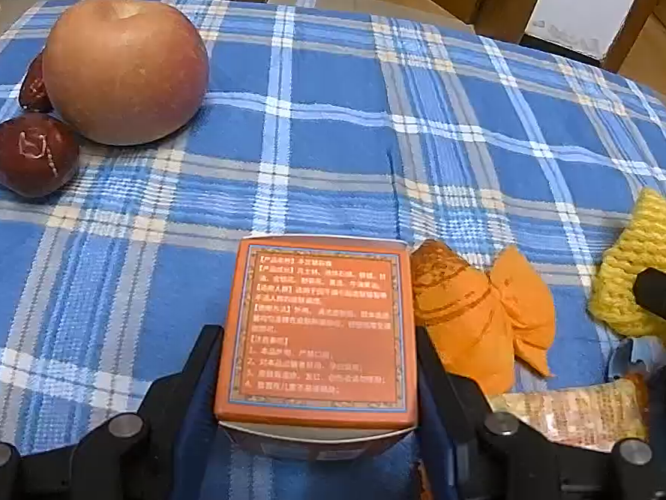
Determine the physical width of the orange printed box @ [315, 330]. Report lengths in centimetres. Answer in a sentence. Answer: Width-wise, the orange printed box @ [315, 330] comes in at 4.3 cm.
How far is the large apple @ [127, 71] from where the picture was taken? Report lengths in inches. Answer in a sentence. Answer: Seen from the camera, the large apple @ [127, 71] lies at a depth of 6.5 in.
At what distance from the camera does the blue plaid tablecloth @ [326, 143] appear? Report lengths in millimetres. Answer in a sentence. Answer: The blue plaid tablecloth @ [326, 143] sits 220 mm from the camera.
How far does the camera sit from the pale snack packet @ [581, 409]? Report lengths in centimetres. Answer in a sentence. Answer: The pale snack packet @ [581, 409] lies at roughly 12.9 cm from the camera.
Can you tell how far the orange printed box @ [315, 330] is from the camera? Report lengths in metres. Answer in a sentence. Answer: In camera coordinates, the orange printed box @ [315, 330] has a depth of 0.102 m.
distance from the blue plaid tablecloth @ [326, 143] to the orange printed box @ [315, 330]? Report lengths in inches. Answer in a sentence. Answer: The direct distance between the blue plaid tablecloth @ [326, 143] and the orange printed box @ [315, 330] works out to 5.3 in.
